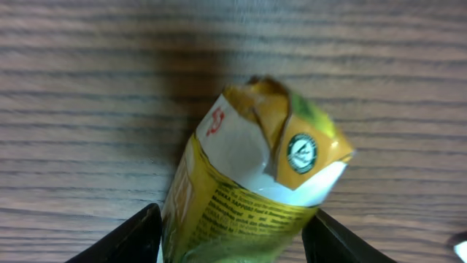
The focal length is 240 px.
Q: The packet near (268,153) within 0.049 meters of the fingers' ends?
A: yes
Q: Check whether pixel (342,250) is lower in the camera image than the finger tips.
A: yes
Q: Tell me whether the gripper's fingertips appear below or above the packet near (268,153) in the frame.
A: below
